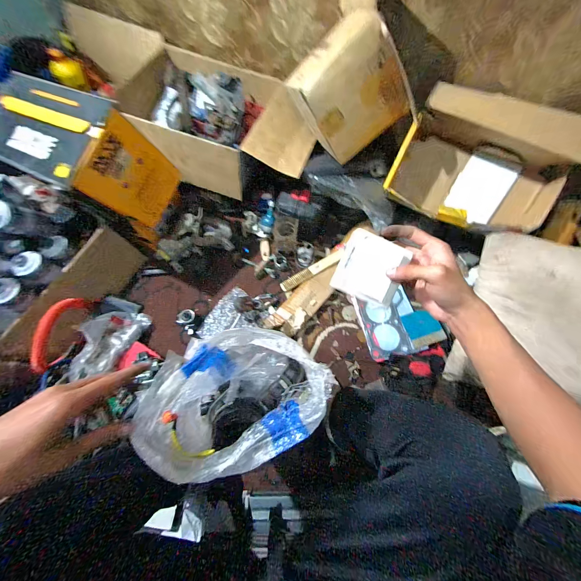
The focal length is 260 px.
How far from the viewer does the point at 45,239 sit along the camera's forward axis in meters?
0.64

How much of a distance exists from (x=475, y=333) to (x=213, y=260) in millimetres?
709

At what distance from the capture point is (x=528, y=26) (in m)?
0.53

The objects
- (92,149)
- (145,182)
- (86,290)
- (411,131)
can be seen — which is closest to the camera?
(92,149)

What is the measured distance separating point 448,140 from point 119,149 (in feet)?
2.52

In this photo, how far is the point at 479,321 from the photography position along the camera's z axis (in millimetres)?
313

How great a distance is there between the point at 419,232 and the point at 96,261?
0.82m

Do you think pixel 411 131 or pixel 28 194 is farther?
pixel 28 194

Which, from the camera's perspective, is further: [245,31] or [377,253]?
[245,31]

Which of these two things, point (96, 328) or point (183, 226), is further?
point (183, 226)

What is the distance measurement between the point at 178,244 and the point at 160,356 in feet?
1.13

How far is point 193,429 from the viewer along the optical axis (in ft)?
1.48

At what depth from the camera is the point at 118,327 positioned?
72.9 cm

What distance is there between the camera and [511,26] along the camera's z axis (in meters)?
0.54

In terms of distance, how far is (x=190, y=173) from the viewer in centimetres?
73.9

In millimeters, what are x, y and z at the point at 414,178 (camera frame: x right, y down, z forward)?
(326, -294, 671)

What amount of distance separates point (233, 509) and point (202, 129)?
1.04 meters

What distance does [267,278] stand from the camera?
32.39 inches

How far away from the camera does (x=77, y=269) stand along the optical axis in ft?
2.29

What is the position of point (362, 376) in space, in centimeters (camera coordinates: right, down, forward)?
(20.1, 24.1, 71.2)

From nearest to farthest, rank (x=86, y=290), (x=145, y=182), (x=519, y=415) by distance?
1. (x=519, y=415)
2. (x=145, y=182)
3. (x=86, y=290)

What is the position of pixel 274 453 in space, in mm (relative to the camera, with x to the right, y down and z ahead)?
(-22, 221, 346)

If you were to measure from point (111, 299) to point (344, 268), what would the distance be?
0.70 m
